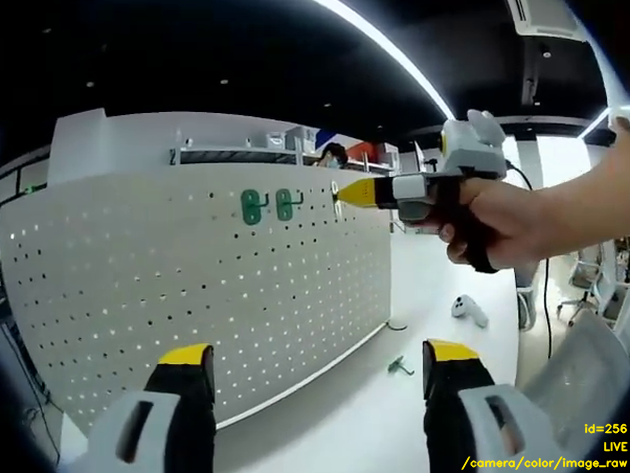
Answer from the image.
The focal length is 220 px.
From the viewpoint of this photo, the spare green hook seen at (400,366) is 35 centimetres away.
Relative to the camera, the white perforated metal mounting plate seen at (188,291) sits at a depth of 22 centimetres.
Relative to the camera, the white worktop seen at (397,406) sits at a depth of 25 centimetres.
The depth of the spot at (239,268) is 26 centimetres.
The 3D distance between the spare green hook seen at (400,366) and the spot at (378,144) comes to 494 centimetres.
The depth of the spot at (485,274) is 71 centimetres.
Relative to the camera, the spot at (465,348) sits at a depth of 8 centimetres.
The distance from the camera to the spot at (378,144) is 453 centimetres.
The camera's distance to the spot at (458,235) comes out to 20 centimetres.
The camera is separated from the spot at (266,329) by 29 centimetres.
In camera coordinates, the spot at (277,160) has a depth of 302 centimetres.
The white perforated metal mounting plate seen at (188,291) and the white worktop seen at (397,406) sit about 34 centimetres from each other.
